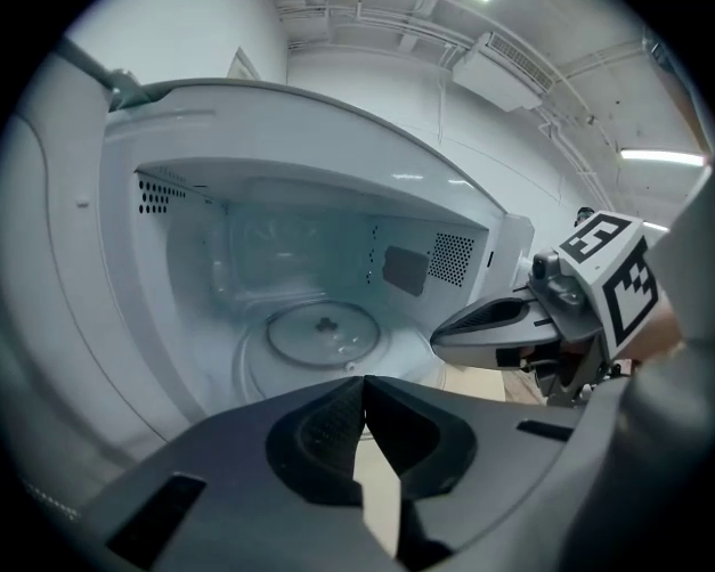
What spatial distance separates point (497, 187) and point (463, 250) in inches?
97.90

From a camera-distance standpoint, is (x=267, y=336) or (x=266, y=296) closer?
(x=267, y=336)

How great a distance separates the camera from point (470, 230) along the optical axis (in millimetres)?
190

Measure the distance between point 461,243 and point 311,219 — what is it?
0.852 feet

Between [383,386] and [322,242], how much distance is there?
0.306m

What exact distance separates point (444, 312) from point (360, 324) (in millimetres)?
137

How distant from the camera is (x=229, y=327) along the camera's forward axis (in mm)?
218

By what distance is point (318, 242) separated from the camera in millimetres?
339

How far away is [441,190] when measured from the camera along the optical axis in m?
0.106

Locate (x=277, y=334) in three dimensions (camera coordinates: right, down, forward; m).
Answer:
(-0.118, 0.071, 0.236)

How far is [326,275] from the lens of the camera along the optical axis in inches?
14.81

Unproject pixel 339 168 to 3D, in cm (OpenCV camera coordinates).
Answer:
(-0.8, -5.4, 7.0)

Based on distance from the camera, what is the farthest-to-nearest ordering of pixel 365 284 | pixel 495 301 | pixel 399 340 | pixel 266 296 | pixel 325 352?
pixel 365 284
pixel 266 296
pixel 399 340
pixel 325 352
pixel 495 301

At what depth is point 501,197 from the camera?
5.532ft

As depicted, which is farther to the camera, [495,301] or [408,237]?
[408,237]

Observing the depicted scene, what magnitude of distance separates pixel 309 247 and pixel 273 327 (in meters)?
0.169

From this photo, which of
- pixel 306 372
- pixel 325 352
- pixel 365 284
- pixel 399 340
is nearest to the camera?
pixel 306 372

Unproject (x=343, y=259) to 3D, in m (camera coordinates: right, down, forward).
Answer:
(-0.030, -0.060, 0.380)

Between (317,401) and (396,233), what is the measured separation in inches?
11.66

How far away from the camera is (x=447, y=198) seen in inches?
4.42

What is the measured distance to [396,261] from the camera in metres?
0.316

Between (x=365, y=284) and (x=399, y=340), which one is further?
(x=365, y=284)

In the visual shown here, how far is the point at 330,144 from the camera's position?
0.206 ft
